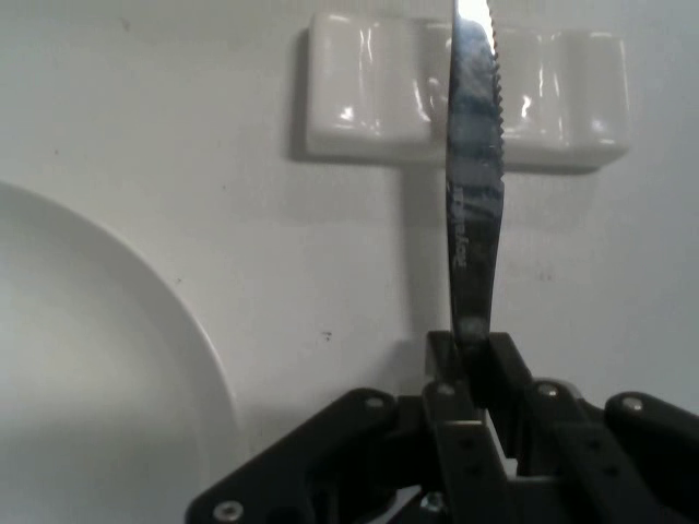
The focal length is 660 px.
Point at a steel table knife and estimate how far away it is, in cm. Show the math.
Location: (474, 185)
Edges: (446, 180), (501, 180)
Size in pixels = 501 - 446 = 55 px
Actual size: about 1.5 cm
Depth = focal length * actual size / size in pixels = 660 * 1.5 / 55 = 18.0 cm
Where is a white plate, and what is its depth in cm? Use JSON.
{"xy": [97, 359], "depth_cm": 19.3}
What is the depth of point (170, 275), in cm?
20.1
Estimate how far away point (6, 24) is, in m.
0.201
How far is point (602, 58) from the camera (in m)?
0.208
